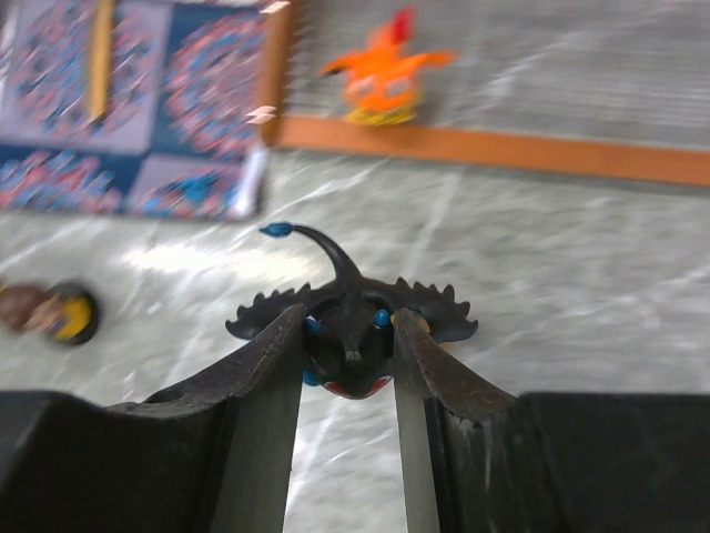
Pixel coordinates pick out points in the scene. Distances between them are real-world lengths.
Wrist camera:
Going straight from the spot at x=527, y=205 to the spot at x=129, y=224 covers 27.4 centimeters.
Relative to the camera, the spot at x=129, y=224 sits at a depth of 30.2 centimeters.
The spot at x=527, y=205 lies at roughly 29.2 centimeters from the camera.
